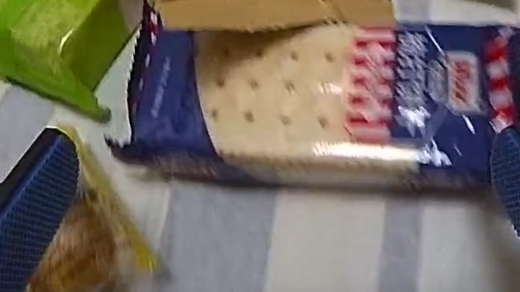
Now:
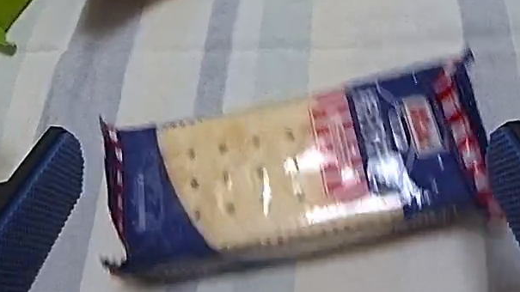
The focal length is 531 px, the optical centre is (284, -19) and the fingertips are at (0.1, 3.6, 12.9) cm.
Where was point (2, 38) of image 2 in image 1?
[90, 101]
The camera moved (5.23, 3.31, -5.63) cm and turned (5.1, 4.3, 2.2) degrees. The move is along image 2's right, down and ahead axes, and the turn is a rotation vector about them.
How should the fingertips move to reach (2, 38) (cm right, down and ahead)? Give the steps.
In image 1: (90, 101)
Lens distortion: large, but it has little effect on this depth
With the camera's turn undone = (90, 101) rotated by (-5.1, -4.3, -2.2) degrees = (44, 165)
Shift in y = 165 - 38 = 127 px
Pixels from centre = 165 - (-19) = 184 px
Depth = (focal length * move down - pixels from centre * move ahead) / shift = (531 * 3.31 - 184 * (-5.63)) / 127 = (1757.61 - (-1035.92)) / 127 = 2793.53 / 127 = 22.0 cm
Right of the camera ≈ -13.1 cm
Down from the camera ≈ 2.7 cm
From the fingertips = (right, down, depth) - fingertips = (-13.1, 2.7, 22.0) - (0.1, 3.6, 12.9) = (-13.2, -0.9, 9.1) cm
Would the fingertips close on that exact spot? no
